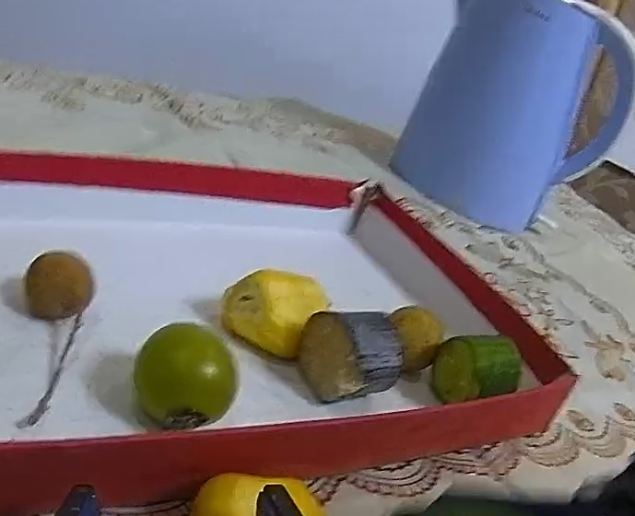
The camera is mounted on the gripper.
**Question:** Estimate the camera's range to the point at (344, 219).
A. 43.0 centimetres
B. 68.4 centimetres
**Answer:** A. 43.0 centimetres

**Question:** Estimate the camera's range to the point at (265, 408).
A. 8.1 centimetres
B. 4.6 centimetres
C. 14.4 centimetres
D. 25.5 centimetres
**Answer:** D. 25.5 centimetres

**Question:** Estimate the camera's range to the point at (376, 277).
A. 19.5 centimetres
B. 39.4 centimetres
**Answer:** B. 39.4 centimetres

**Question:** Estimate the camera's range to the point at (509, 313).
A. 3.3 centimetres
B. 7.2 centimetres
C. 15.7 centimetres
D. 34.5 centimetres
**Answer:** D. 34.5 centimetres

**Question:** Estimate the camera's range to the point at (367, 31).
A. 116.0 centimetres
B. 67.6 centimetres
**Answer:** A. 116.0 centimetres

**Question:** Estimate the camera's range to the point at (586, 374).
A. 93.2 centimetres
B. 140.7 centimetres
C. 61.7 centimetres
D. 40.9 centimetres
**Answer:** D. 40.9 centimetres

